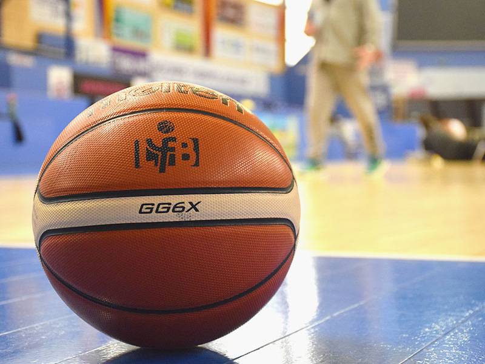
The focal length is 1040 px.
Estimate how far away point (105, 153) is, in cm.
89.6
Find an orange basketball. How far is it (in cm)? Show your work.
Position in the image: (165, 215)
Opposite edges: (40, 258), (291, 173)
Apparent size = √((291 - 40)² + (258 - 173)²) = 265 px
Physical size ≈ 23.0 cm
Depth = focal length · physical size / apparent size = 1040 · 23.0 / 265 = 90.3 cm
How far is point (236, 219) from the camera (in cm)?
90.1
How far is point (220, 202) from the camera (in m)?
0.90
